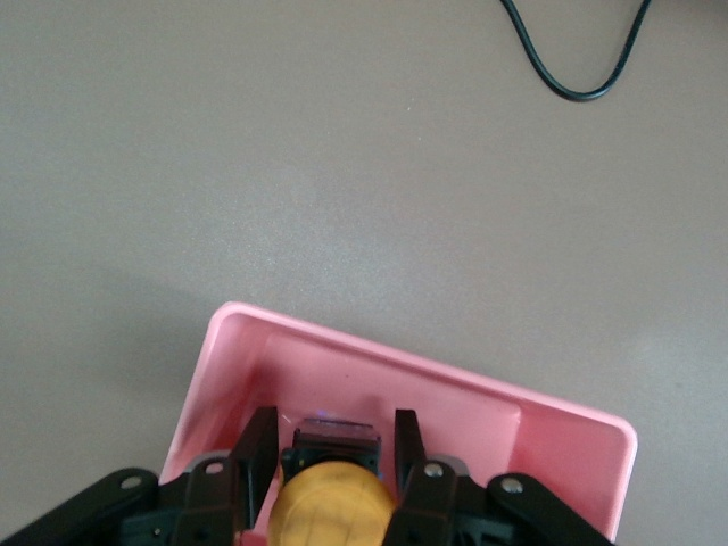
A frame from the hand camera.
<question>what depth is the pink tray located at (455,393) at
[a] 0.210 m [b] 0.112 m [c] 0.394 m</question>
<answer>[a]</answer>
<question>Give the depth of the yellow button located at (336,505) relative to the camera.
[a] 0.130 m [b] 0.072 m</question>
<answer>[a]</answer>
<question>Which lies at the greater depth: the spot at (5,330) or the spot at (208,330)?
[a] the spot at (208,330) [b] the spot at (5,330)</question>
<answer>[b]</answer>
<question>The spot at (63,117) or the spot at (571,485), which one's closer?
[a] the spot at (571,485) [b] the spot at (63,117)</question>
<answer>[a]</answer>
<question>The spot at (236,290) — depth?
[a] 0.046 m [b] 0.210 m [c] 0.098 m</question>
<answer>[b]</answer>
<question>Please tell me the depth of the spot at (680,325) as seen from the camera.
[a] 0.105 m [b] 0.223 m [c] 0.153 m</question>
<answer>[b]</answer>
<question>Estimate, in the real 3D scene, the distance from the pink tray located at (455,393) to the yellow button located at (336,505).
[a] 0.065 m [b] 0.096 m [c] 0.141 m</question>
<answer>[b]</answer>
